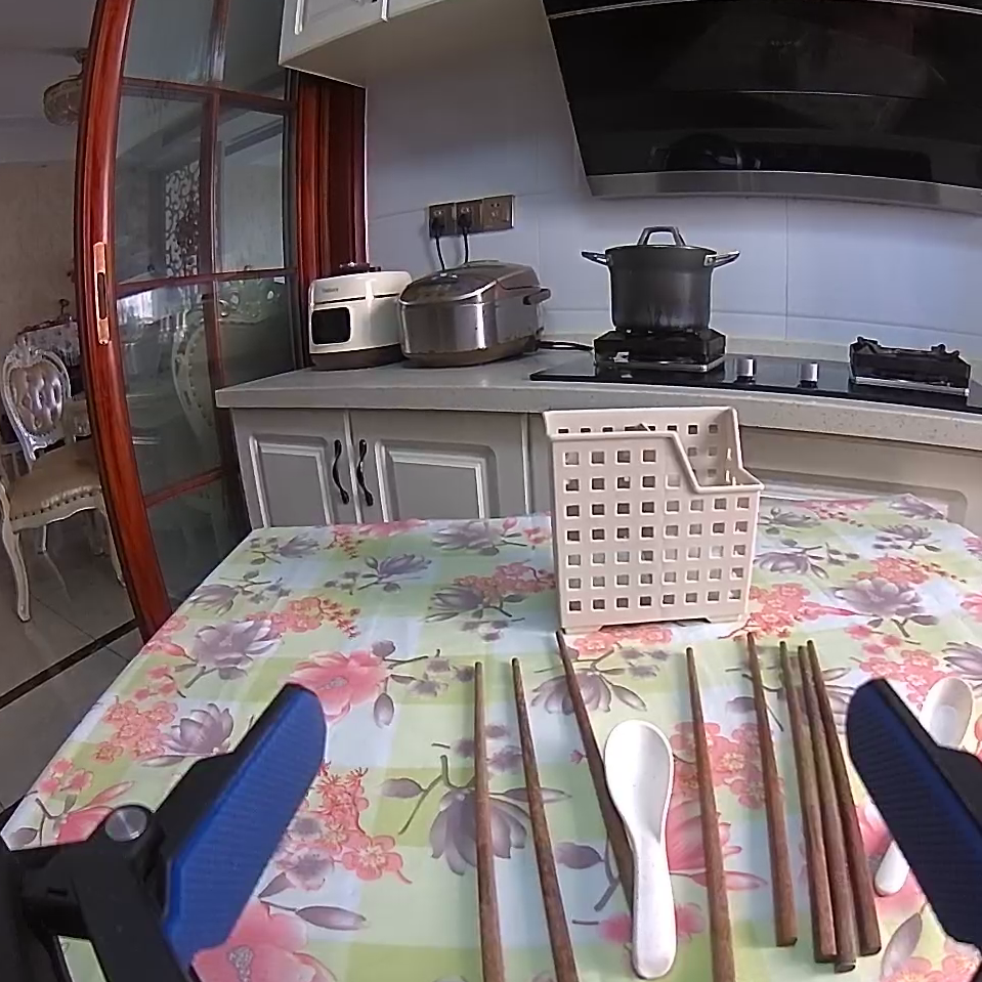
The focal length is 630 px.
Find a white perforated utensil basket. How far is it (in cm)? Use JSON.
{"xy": [653, 492], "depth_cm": 42.2}
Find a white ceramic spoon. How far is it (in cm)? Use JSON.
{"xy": [949, 705], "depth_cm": 32.2}
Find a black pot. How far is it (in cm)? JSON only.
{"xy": [659, 284], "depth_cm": 106.4}
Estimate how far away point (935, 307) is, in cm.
119.7
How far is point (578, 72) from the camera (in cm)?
107.7
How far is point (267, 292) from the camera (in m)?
1.529
